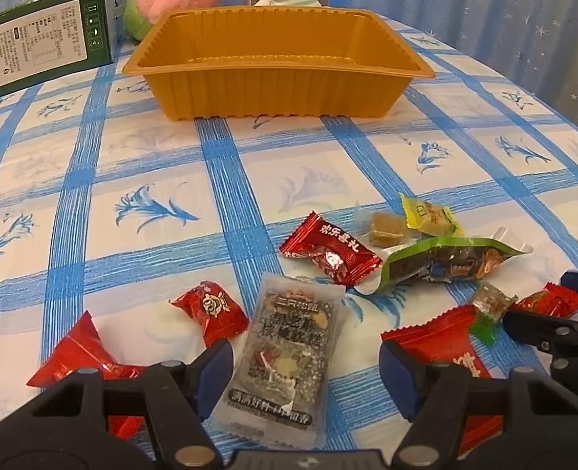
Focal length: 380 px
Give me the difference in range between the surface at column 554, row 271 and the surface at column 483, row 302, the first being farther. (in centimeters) Looks like 3.5 cm.
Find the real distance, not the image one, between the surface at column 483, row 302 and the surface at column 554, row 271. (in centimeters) Estimated: 8.9 cm.
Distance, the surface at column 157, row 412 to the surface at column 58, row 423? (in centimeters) The distance is about 2.2 cm.
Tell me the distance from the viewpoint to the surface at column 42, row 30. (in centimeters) That's 39.7 cm.
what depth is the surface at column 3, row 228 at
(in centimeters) It's 23.9 cm away.
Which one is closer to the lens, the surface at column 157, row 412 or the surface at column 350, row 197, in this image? The surface at column 157, row 412 is the nearer one.
